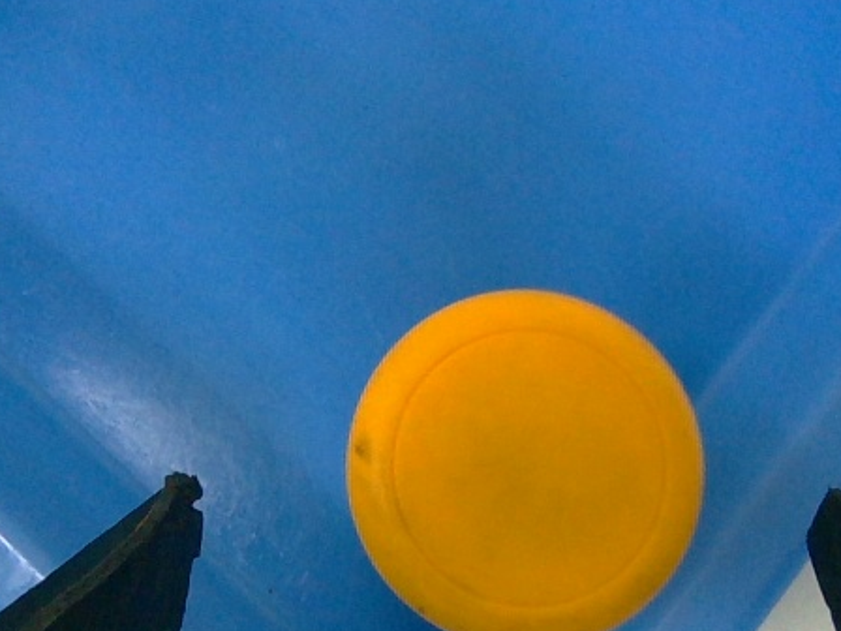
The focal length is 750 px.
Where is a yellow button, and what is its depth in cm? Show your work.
Location: (524, 457)
Edges: (348, 470), (701, 470)
Size in pixels = 701 - 348 = 353 px
Physical size ≈ 3.9 cm
Depth = focal length · physical size / size in pixels = 750 · 3.9 / 353 = 8.3 cm
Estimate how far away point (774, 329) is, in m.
0.156
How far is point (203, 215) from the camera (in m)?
0.168
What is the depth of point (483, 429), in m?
0.081
